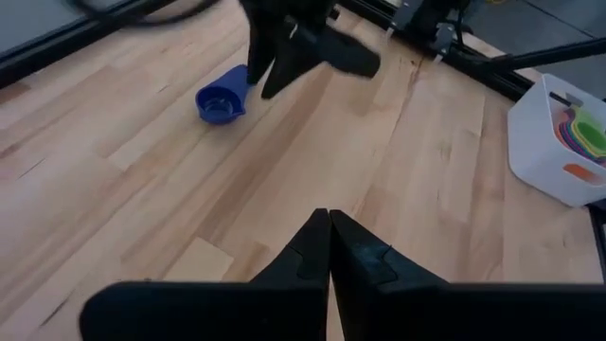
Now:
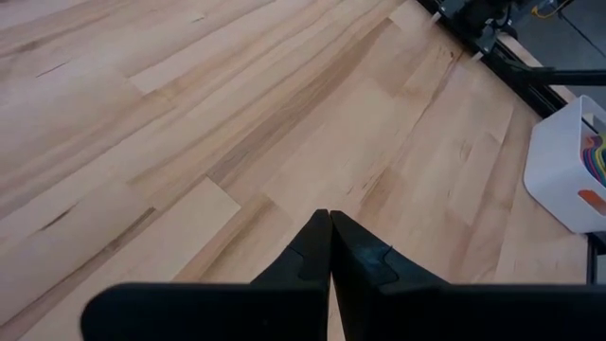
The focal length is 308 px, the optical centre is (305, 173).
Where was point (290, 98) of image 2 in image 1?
[264, 141]
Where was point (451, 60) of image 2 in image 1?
[413, 68]
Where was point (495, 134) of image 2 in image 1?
[472, 128]
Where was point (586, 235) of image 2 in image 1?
[586, 207]
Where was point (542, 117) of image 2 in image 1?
[514, 102]
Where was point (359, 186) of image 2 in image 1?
[347, 210]
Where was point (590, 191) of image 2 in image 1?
[574, 165]
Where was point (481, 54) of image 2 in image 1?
[440, 56]
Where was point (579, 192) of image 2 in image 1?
[564, 167]
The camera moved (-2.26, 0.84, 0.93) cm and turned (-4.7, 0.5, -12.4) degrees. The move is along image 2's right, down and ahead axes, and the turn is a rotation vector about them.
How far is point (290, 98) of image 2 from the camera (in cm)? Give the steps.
Match in image 1: (264, 141)
Lens distortion: small
Without the rotation = (264, 141) rotated by (4.7, -0.5, 12.4) degrees = (271, 107)
Disparity in x = 271 − 290 = -19 px
Pixels from centre = 271 − 305 = -34 px
Depth = (focal length × move right − pixels from centre × move ahead) / disparity = (308 × (-2.26) − (-34) × 0.93) / (-19) = (-696.08 − (-31.62)) / (-19) = -664.46 / (-19) = 35.0 cm
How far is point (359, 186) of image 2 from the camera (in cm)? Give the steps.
Match in image 1: (347, 210)
Lens distortion: small
Without the rotation = (347, 210) rotated by (4.7, -0.5, 12.4) degrees = (338, 193)
Disparity in x = 338 − 359 = -21 px
Pixels from centre = 338 − 305 = 33 px
Depth = (focal length × move right − pixels from centre × move ahead) / disparity = (308 × (-2.26) − 33 × 0.93) / (-21) = (-696.08 − 30.69) / (-21) = -726.77 / (-21) = 34.6 cm
